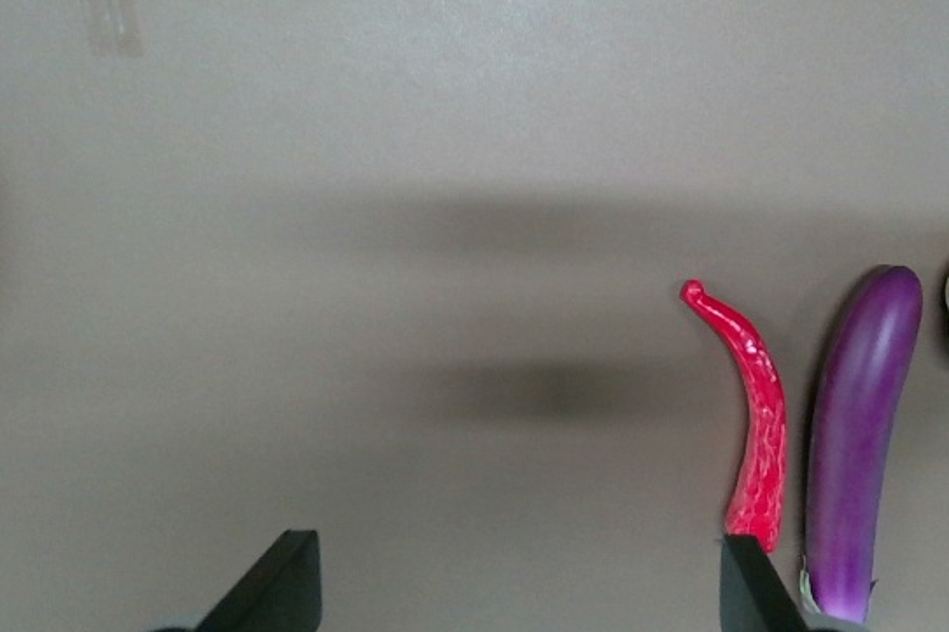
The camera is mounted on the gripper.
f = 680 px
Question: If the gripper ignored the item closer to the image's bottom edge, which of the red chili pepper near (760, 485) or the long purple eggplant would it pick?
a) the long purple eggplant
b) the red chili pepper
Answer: a

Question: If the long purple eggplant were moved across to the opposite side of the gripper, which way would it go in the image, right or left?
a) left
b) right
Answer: a

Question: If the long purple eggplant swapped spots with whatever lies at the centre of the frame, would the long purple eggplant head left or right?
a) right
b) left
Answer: b

